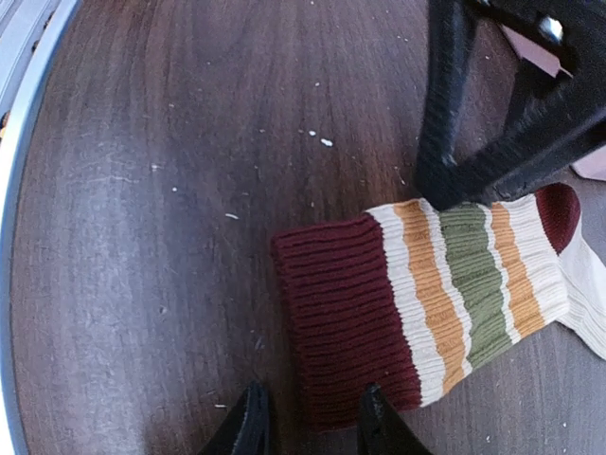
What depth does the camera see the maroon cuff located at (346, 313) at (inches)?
About 4.2 inches.
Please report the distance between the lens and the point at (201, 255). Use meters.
Approximately 0.103 meters.
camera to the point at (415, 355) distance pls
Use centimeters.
Close to 10.6 centimeters.
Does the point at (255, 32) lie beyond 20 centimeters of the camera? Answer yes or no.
no
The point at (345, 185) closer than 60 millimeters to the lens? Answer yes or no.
no
